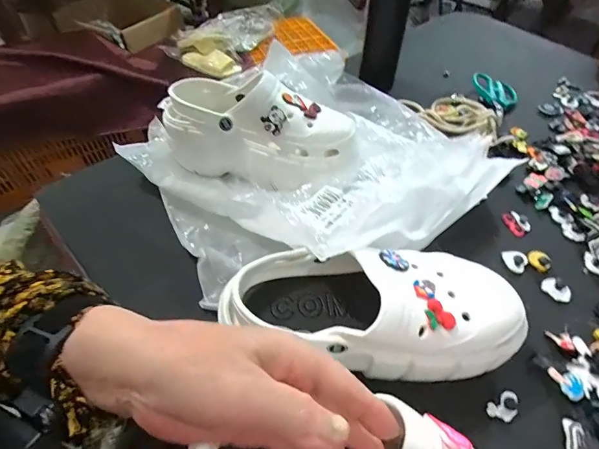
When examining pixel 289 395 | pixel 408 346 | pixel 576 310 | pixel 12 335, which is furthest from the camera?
pixel 576 310

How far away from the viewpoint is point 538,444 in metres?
0.311

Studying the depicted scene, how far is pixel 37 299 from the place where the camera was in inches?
9.25

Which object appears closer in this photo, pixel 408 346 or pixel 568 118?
pixel 408 346

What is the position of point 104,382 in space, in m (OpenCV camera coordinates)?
(-0.097, 0.079, 0.198)

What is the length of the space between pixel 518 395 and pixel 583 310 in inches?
5.21

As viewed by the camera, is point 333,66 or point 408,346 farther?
point 333,66

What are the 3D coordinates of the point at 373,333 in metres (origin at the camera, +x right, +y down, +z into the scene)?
(0.052, 0.077, 0.271)

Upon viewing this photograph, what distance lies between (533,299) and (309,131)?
12.21 inches

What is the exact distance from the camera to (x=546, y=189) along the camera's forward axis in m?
0.508

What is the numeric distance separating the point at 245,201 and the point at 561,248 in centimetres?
37.7

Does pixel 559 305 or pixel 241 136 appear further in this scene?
pixel 241 136

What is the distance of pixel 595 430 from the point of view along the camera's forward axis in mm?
310

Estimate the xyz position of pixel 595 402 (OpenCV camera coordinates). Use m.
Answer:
(0.258, 0.155, 0.327)

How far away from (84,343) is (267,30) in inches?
66.41

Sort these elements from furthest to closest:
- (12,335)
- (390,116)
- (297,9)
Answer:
1. (297,9)
2. (390,116)
3. (12,335)

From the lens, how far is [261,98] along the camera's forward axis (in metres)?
0.441

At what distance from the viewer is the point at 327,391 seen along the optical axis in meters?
0.203

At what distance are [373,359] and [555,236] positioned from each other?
312mm

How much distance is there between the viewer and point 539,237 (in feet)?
1.514

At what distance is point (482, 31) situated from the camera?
81.1 centimetres

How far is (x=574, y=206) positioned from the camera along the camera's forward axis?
482mm

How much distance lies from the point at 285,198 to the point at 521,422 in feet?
0.938
